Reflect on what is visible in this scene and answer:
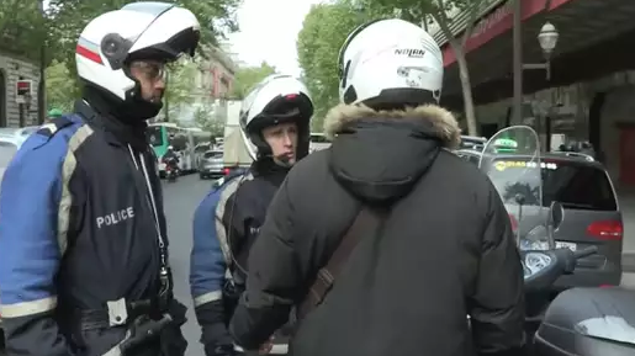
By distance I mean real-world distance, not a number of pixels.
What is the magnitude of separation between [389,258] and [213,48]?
31603 mm

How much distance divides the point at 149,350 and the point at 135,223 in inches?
14.8

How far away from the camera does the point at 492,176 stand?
763cm

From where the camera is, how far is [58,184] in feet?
7.82

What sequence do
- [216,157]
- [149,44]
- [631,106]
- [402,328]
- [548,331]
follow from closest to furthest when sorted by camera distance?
1. [402,328]
2. [149,44]
3. [548,331]
4. [631,106]
5. [216,157]

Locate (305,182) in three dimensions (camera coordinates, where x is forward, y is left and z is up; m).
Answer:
(2.22, 0.03, -0.01)

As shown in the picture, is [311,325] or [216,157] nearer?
[311,325]

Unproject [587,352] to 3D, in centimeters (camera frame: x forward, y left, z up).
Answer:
(281, -84, -54)

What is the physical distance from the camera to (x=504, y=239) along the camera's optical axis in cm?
223

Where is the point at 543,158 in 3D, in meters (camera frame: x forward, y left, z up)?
(9.08, -2.26, 0.20)

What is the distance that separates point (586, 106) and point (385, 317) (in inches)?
1127

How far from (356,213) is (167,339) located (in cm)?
86

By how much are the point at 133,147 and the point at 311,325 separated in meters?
0.84

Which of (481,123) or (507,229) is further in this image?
(481,123)

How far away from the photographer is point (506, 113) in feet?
136

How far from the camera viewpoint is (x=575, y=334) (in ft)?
9.47

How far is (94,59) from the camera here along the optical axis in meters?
2.59

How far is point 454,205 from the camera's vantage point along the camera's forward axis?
7.15 feet

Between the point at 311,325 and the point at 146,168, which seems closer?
the point at 311,325

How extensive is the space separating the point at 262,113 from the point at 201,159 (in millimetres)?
45698

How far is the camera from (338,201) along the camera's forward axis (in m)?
2.17

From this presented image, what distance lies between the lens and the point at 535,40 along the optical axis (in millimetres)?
24417

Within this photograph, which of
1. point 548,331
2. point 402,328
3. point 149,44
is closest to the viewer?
point 402,328
